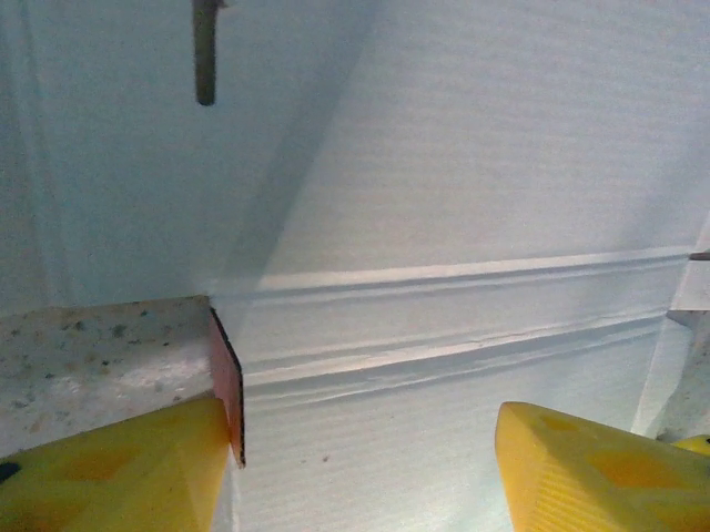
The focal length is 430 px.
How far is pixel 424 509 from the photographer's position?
0.552 ft

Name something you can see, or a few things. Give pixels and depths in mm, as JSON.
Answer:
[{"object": "creased card", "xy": [444, 166], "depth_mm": 125}]

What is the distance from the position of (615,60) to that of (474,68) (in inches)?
2.18

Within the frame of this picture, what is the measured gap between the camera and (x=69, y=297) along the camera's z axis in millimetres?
97

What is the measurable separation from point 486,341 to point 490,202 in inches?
1.98

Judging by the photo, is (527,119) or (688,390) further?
(688,390)

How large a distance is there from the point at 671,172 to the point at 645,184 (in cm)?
1.5

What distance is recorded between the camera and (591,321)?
0.174 metres

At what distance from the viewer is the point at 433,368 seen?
14.7cm

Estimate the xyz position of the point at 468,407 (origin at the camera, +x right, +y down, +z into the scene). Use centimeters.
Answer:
(4.2, 5.3, 16.0)

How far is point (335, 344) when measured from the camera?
129 millimetres

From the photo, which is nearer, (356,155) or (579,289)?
(356,155)

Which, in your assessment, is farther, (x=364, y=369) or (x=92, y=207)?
(x=364, y=369)

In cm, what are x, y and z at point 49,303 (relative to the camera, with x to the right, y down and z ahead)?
(-6.9, 0.8, 9.6)

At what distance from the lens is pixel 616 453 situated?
2.70 inches

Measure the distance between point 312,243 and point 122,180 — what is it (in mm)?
47

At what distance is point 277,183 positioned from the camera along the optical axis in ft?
0.354

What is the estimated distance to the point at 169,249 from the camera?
103 mm
